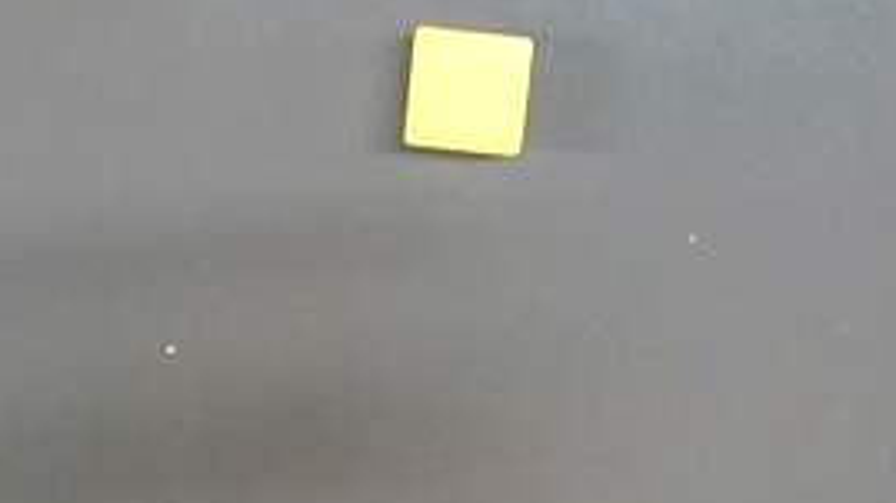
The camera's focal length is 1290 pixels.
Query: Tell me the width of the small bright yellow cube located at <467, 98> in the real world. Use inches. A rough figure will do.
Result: 2
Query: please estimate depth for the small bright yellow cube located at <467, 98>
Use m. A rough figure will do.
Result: 0.54
